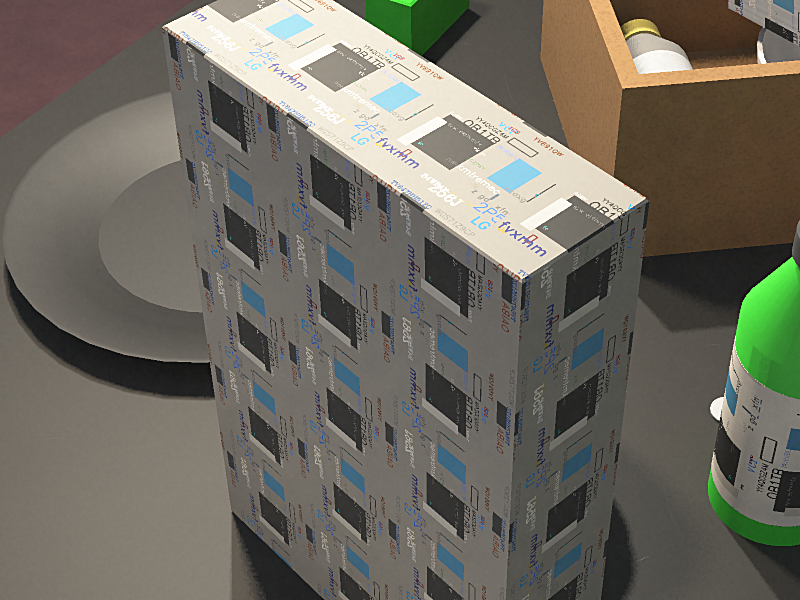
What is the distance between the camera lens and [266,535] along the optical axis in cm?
74.4

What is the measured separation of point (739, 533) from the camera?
750 mm

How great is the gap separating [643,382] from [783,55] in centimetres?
27.9

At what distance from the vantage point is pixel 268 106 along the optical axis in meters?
0.54

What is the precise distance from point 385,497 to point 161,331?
0.850 feet

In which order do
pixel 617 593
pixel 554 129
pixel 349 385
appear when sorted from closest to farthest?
pixel 349 385 < pixel 617 593 < pixel 554 129

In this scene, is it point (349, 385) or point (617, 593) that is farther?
point (617, 593)

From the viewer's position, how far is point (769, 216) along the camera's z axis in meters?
0.88

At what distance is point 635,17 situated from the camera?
1.01 metres

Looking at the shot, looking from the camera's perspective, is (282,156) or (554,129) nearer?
(282,156)

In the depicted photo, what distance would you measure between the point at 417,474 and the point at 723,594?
211 mm

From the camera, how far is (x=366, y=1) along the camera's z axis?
1.01m

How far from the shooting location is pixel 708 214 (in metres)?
0.88

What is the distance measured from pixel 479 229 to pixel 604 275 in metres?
0.05

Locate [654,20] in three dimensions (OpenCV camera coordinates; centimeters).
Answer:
(16.4, -18.1, 101.2)

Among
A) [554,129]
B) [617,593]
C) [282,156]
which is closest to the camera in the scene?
[282,156]

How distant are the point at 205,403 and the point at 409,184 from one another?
0.34 metres

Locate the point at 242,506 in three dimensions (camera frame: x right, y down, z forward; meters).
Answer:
(-0.075, 0.099, 0.750)

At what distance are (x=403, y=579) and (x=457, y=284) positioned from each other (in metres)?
0.19

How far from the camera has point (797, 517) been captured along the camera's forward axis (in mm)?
730

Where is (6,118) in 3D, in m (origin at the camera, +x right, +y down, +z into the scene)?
(-0.555, -0.256, 2.209)

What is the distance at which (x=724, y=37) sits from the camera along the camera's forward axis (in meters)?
1.03
